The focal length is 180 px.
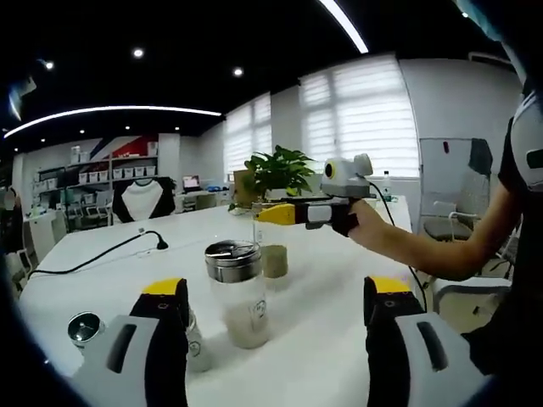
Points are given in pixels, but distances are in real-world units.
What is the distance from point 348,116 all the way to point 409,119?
34.28 inches

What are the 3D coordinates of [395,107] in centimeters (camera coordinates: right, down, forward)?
(150.4, -120.2, 166.7)

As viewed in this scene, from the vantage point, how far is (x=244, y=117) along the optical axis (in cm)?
357.3

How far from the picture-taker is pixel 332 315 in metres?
0.20

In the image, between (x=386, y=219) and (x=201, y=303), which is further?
(x=386, y=219)

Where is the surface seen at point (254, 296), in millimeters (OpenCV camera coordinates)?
(-21, 87, 147)

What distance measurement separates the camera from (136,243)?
460 mm

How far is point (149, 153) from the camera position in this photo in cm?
385.4

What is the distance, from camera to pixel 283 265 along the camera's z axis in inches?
10.56

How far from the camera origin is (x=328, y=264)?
355 millimetres

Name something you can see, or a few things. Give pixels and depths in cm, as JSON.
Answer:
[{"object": "standing jar", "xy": [236, 292], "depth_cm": 14.0}]

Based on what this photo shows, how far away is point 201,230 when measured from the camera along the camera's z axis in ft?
2.19

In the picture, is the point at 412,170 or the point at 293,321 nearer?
the point at 293,321

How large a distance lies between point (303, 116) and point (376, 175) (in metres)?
1.45

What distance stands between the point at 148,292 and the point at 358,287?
297 millimetres

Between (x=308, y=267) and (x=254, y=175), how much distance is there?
2.466 feet

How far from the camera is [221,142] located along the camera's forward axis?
168.41 inches

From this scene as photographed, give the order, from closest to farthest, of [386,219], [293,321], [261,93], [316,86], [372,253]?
[293,321] < [372,253] < [386,219] < [316,86] < [261,93]
